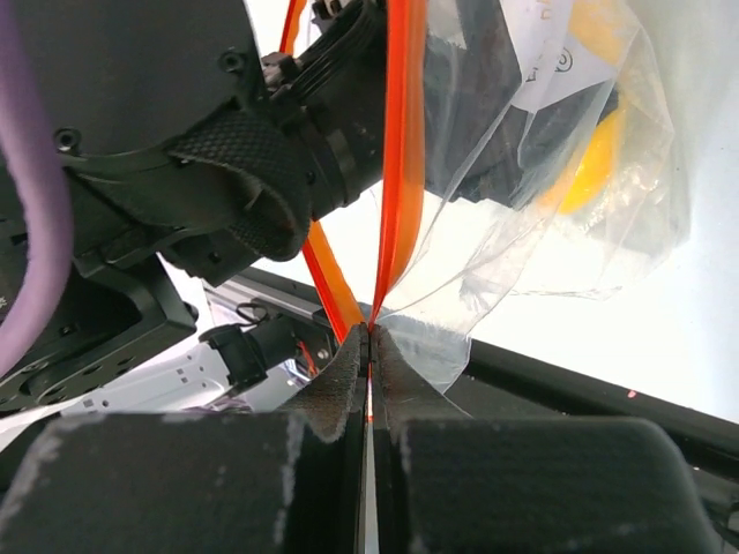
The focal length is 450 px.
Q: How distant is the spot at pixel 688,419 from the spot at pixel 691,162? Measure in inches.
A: 6.7 in
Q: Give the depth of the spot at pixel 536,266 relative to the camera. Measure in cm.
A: 32.3 cm
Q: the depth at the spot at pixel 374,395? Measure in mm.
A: 91 mm
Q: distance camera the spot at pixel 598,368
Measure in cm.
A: 32.8 cm
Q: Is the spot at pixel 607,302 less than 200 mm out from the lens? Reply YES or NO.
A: NO
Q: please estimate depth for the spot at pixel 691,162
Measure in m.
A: 0.245 m
